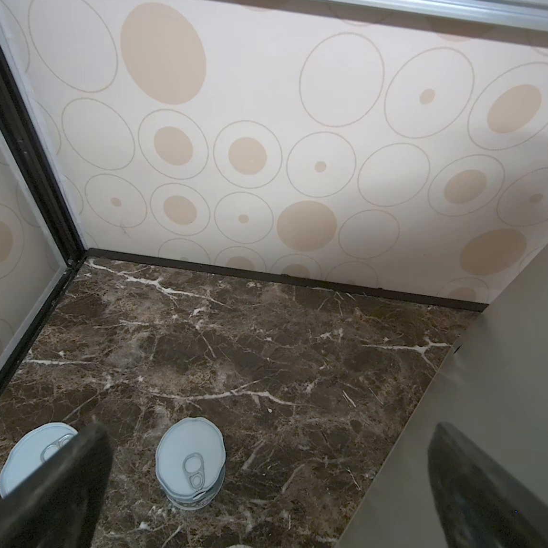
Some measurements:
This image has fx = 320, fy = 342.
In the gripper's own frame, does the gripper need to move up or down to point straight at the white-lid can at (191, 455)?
Down.
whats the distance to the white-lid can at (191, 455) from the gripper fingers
About 12.0 in.
